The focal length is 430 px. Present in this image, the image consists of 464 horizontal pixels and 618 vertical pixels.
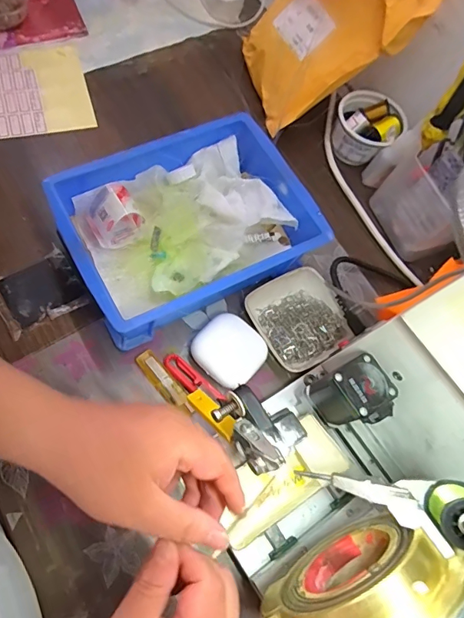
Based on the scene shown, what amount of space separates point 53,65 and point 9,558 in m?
0.580

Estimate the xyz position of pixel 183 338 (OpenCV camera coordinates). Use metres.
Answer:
(-0.055, 0.032, 0.450)

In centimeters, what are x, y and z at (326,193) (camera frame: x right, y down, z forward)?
(11.9, -15.3, 61.3)

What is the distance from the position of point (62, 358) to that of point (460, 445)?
347mm

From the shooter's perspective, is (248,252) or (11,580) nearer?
(11,580)

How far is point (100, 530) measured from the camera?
359 mm

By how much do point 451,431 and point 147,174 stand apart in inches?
14.47

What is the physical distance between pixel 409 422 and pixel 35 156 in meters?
0.489

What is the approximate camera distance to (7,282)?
42.4 cm

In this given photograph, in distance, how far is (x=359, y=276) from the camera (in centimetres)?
53.7

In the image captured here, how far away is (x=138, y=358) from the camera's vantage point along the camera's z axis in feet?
1.377

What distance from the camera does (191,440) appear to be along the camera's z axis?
0.788 feet

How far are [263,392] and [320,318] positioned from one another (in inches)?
3.98

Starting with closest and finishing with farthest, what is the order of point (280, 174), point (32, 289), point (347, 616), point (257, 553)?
point (347, 616) < point (257, 553) < point (32, 289) < point (280, 174)

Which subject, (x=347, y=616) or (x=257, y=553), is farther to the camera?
(x=257, y=553)

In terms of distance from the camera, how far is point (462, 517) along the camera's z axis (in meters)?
0.244

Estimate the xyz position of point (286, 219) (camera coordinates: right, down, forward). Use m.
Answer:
(0.052, -0.092, 0.469)

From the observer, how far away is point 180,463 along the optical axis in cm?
24.2

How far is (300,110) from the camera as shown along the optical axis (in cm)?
56.2

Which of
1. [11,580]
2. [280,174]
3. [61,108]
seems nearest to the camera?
[11,580]

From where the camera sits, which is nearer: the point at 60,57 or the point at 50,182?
the point at 50,182

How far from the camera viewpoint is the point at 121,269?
44.1 cm

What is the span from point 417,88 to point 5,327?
0.551 meters
